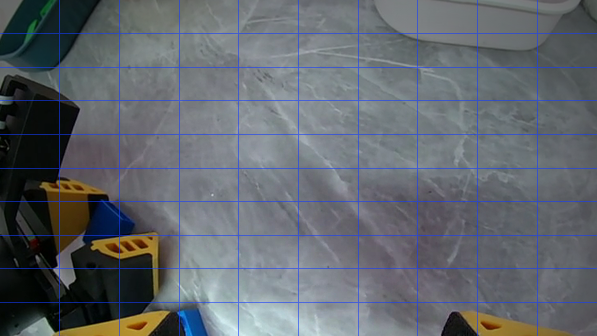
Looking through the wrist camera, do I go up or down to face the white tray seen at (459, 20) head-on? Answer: Up.
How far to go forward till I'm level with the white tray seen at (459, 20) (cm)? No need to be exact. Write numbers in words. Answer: Fifteen centimetres.
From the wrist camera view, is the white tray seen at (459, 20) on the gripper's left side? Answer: No.
